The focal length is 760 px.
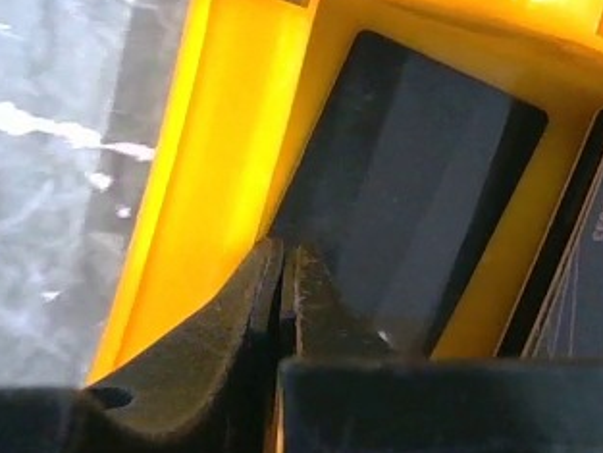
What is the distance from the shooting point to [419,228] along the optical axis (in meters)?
0.189

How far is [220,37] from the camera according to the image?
13.2cm

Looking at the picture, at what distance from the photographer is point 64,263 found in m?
0.181

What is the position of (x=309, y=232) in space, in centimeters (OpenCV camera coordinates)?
(0.2, 0.1, 18.4)

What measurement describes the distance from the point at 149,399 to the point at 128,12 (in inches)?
4.32

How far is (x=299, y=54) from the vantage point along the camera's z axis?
0.422ft

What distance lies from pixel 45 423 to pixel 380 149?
148 mm

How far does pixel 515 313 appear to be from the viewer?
0.586 feet

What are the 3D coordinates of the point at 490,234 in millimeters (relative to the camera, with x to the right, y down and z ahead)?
(48, 2, 191)

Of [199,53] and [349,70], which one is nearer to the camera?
[199,53]

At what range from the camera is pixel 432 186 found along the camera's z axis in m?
0.185

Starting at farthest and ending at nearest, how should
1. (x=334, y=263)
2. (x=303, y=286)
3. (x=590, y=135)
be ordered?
1. (x=334, y=263)
2. (x=590, y=135)
3. (x=303, y=286)

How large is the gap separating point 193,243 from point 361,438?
0.104 meters

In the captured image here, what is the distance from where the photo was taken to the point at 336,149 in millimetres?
179

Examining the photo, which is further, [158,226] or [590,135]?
[590,135]

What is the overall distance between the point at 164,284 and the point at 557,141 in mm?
102

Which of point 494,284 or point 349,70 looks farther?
point 494,284

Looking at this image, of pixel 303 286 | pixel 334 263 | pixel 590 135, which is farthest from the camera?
pixel 334 263

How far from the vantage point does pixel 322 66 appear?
0.170m

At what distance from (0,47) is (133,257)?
2.36 inches

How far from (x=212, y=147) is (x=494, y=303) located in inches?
3.67

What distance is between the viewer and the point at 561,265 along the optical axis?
0.168 m

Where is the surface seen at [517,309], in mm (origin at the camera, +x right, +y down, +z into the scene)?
(51, 19, 178)
